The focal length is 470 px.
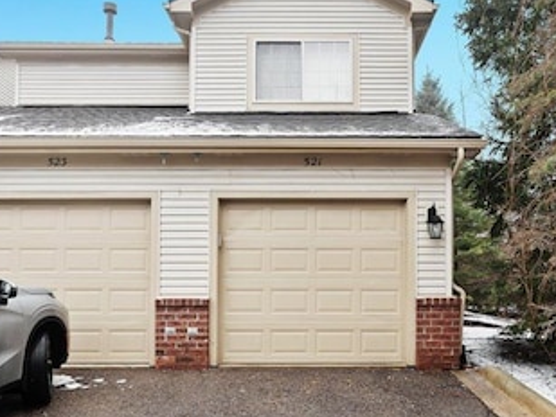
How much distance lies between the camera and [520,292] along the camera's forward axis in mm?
5957

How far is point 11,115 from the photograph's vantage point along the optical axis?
833 cm

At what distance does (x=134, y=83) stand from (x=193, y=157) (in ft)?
12.7

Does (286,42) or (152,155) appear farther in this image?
(286,42)

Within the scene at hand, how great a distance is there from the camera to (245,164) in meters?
6.37

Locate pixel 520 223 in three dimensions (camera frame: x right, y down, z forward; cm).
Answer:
(283, 19, 529)

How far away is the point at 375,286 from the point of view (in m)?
6.07

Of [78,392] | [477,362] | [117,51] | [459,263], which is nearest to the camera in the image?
[78,392]

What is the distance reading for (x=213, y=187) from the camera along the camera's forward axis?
6.38 metres

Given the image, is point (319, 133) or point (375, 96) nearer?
point (319, 133)

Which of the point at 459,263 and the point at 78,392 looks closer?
the point at 78,392

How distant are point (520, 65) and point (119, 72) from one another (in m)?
7.03

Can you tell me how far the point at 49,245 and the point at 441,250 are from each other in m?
5.11

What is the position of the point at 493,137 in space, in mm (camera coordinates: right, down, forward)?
(3059, -977, 6601)

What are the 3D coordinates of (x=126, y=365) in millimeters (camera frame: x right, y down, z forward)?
(-1959, 2089, 6215)

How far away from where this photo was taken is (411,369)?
5.76 meters

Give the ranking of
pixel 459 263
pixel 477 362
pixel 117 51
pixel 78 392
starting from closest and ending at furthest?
pixel 78 392 → pixel 477 362 → pixel 459 263 → pixel 117 51

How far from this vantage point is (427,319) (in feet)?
19.2

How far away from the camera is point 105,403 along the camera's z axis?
4.66m

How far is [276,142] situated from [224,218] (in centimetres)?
121

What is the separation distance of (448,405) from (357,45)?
5.71 meters

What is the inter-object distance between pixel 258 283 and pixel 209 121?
2.58 meters

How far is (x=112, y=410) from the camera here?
4.43 metres
